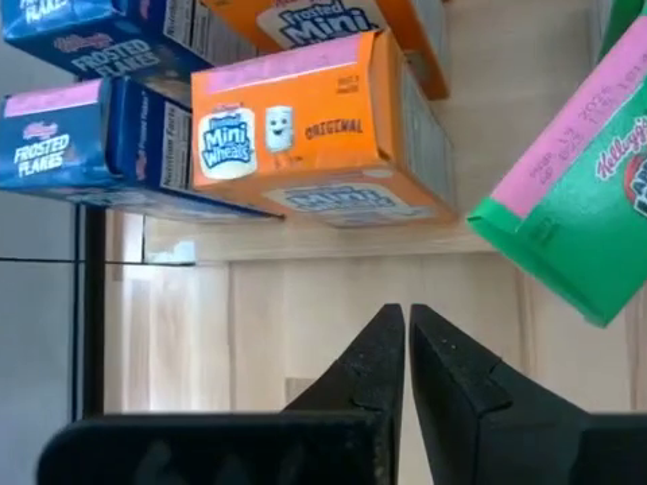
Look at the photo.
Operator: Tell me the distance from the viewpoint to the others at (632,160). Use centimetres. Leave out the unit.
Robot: 9.2
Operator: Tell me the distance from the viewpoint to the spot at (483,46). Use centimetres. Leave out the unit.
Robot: 22.9
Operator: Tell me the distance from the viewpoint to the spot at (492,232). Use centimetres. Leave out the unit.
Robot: 10.6
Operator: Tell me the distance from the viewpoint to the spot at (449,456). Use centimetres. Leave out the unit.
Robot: 6.9
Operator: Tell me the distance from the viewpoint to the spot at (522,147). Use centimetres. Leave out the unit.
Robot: 21.7
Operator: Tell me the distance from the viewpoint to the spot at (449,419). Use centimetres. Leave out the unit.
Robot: 6.8
